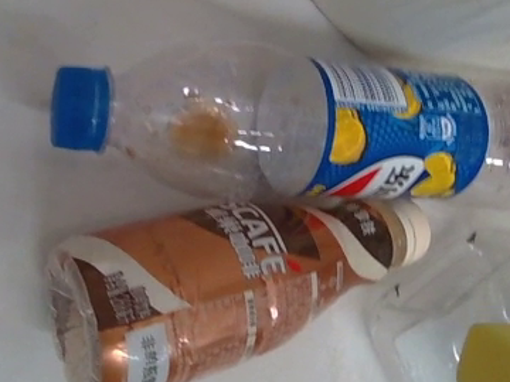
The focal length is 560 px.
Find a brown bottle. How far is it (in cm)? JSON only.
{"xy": [216, 289], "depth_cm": 18.0}
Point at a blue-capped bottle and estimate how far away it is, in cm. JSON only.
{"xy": [285, 128], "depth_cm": 20.5}
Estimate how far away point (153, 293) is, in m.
0.172
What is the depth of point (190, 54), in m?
0.244
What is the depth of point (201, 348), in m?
0.176
